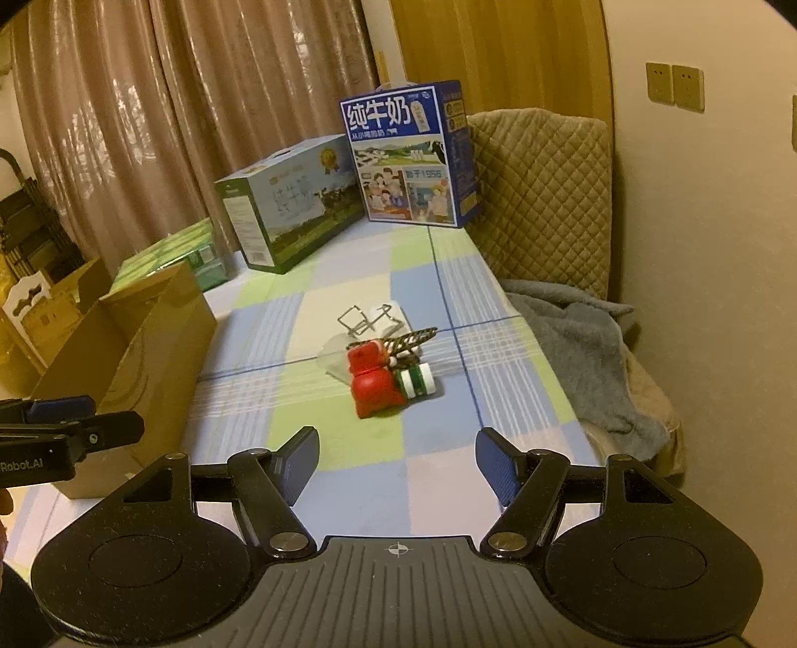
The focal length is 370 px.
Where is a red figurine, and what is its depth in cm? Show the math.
Pixel: (374, 390)
Opposite edges: (361, 344), (382, 409)
Size in the image = √((382 − 361)² + (409 − 344)²) = 68 px
Actual size ≈ 6.8 cm
Distance from the camera = focal length × actual size / size in the image = 370 × 6.8 / 68 = 37.0 cm
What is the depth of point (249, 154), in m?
1.402
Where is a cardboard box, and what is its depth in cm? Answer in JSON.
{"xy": [408, 136], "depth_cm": 59.7}
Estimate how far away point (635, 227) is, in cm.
76.3
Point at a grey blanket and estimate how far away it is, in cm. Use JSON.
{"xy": [577, 331], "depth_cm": 72.4}
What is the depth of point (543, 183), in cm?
72.6
